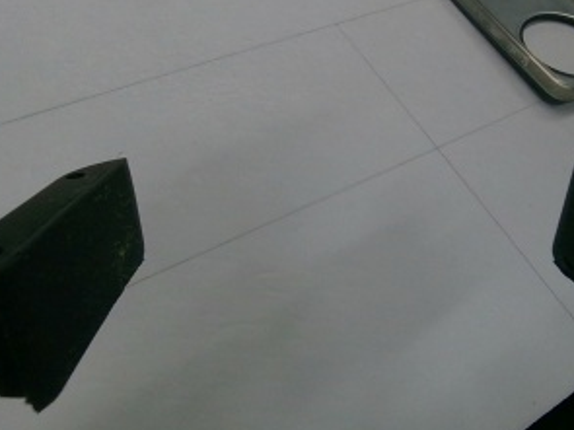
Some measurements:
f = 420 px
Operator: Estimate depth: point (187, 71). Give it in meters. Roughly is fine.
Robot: 0.21 m
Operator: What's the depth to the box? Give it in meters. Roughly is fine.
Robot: The camera can't see the box from here.
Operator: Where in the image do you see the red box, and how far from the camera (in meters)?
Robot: This image doesn't seem to have a red box in it.
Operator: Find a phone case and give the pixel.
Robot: (495, 2)
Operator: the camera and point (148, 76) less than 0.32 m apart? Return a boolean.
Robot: true
